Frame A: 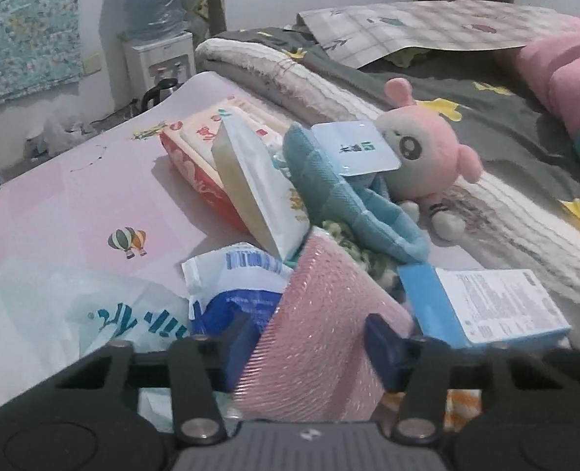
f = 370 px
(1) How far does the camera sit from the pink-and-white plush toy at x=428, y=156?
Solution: 0.281 m
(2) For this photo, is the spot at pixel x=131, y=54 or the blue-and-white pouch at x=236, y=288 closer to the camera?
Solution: The blue-and-white pouch at x=236, y=288
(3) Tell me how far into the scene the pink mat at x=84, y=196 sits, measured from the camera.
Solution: 0.403 m
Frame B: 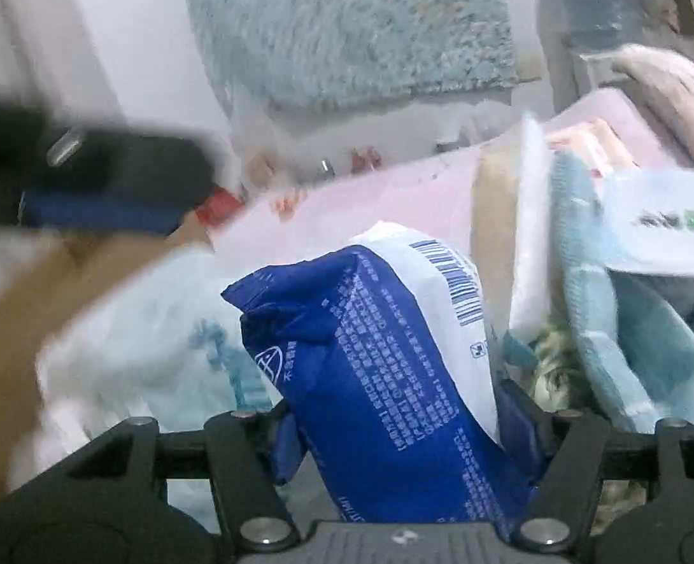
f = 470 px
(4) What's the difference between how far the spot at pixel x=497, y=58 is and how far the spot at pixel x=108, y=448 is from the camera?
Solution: 1.403 m
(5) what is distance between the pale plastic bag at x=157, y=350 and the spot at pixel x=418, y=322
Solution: 0.181 m
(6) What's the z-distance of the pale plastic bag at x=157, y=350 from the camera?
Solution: 0.244 m
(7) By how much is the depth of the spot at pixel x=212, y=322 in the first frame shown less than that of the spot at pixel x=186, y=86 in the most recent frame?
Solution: 1.529 m
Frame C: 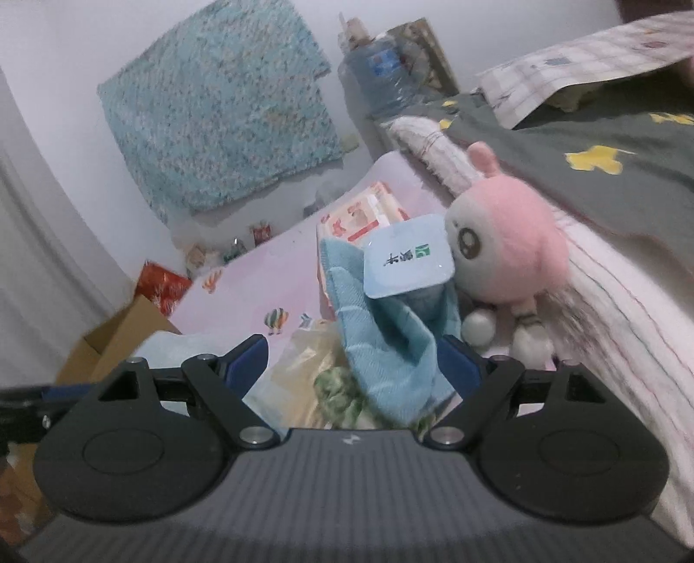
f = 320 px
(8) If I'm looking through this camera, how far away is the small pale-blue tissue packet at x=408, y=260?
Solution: 0.222 m
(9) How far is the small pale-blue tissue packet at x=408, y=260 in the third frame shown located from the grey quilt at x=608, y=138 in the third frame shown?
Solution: 0.267 m
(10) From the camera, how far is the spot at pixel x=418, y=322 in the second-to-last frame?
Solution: 0.112 m
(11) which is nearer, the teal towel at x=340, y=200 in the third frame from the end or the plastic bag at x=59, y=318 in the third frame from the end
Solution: The plastic bag
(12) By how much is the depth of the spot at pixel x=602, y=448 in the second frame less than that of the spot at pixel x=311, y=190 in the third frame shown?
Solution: 1.727 m
